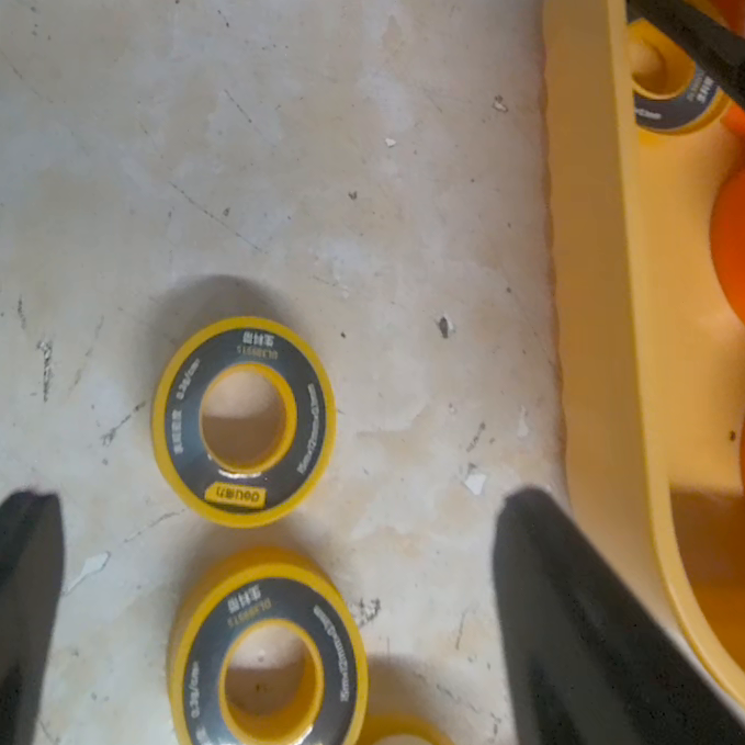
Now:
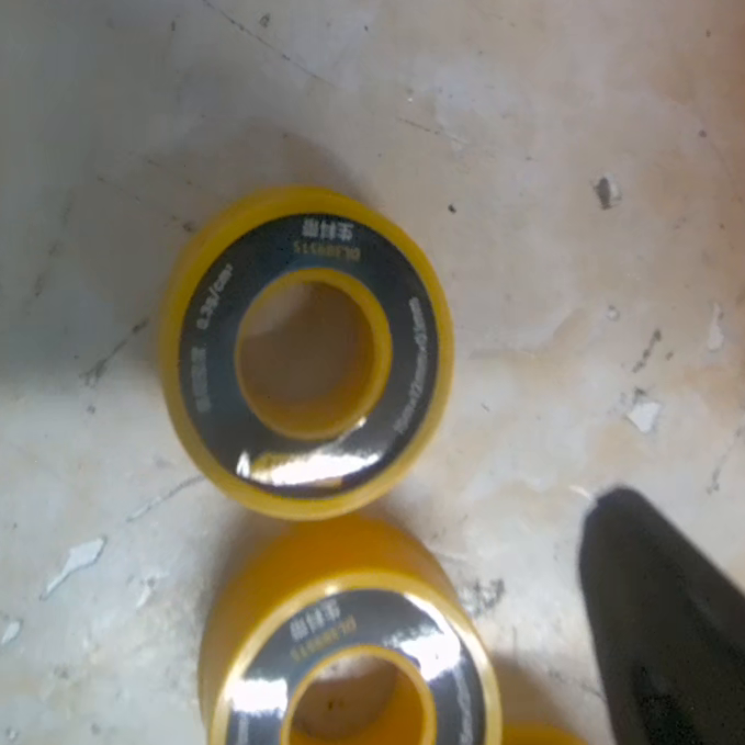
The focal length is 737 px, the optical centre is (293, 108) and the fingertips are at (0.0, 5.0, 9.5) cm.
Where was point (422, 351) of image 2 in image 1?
[316, 419]
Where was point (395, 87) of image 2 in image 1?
[307, 255]
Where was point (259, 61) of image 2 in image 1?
[221, 238]
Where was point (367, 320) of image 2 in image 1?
[282, 398]
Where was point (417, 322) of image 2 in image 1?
[313, 399]
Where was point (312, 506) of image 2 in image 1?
[245, 518]
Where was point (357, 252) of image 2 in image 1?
[276, 354]
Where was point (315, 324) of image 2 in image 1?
[250, 400]
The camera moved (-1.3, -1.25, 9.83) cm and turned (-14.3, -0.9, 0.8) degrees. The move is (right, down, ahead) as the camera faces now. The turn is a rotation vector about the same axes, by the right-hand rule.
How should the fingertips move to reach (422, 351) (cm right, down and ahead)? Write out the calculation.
Same point in image 1: (316, 419)
Lens distortion: small, but non-square pixels can throw off triangulation
Depth by eye ≈ 13.6 cm
Right of the camera ≈ 2.4 cm
Down from the camera ≈ 4.2 cm
Offset = (right, down, depth) - fingertips = (2.4, 4.2, 13.6) - (0.0, 5.0, 9.5) = (2.4, -0.8, 4.1) cm
If I closed now, would that point be between the fingertips? no
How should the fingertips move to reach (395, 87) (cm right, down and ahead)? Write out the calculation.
Same point in image 1: (307, 255)
Lens distortion: small
Without the rotation = (307, 255) rotated by (14.3, 0.9, -0.8) degrees = (319, 69)
Shift in x = 319 - 395 = -76 px
Pixels from centre = 319 - 293 = 26 px
Depth = (focal length * move right - pixels from centre * move ahead) / shift = (737 * (-1.3) - 26 * 9.83) / (-76) = (-958.1 - 255.58) / (-76) = -1213.68 / (-76) = 16.0 cm
Right of the camera = (x - centre x) * depth / focal length = (395 - 293) * 16.0 / 737 = 2.2 cm
Down from the camera = (y - centre y) * depth / focal length = (87 - 108) * 16.0 / 737 = -0.5 cm
Offset = (right, down, depth) - fingertips = (2.2, -0.5, 16.0) - (0.0, 5.0, 9.5) = (2.2, -5.5, 6.5) cm
If I closed now, would that point be between the fingertips? no
